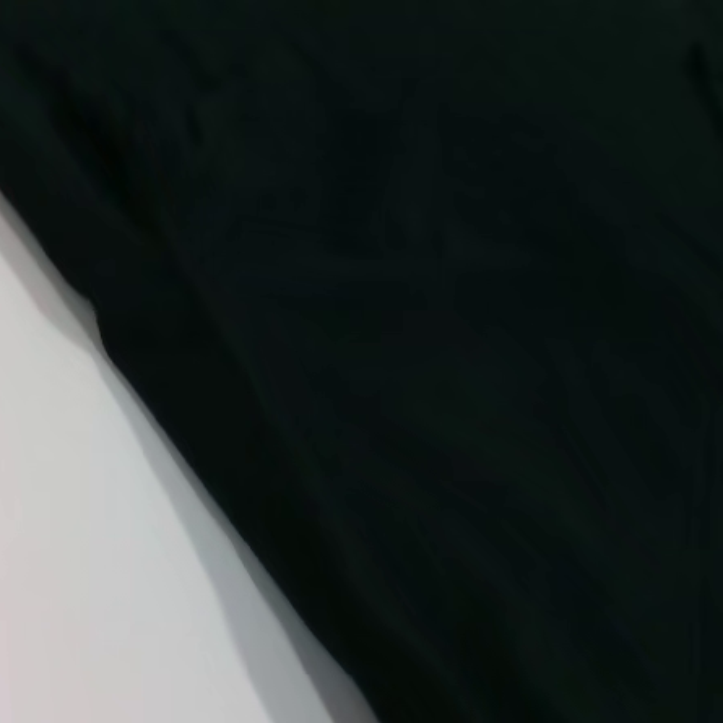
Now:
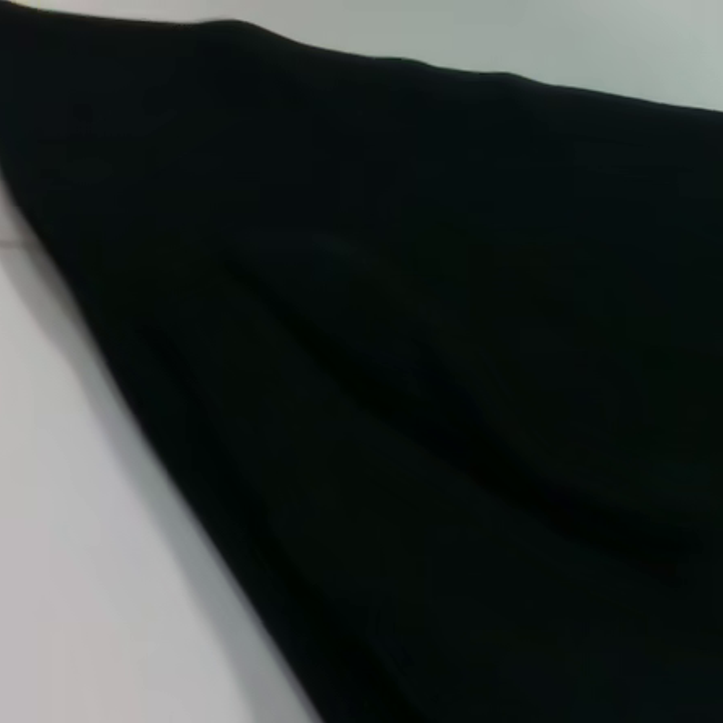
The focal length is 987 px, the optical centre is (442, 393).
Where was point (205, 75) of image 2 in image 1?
out of view
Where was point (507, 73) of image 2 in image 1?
out of view
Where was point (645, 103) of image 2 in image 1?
out of view
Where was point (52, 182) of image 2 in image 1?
out of view
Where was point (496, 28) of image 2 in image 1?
out of view
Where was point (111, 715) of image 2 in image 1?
out of view
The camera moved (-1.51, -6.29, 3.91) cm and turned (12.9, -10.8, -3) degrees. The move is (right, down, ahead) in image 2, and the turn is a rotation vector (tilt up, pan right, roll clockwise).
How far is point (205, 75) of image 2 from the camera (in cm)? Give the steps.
Match in image 1: out of view, so can't triangulate
Depth ≈ 41.8 cm
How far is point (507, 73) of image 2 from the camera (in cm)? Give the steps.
Match in image 1: out of view, so can't triangulate
Depth ≈ 53.0 cm
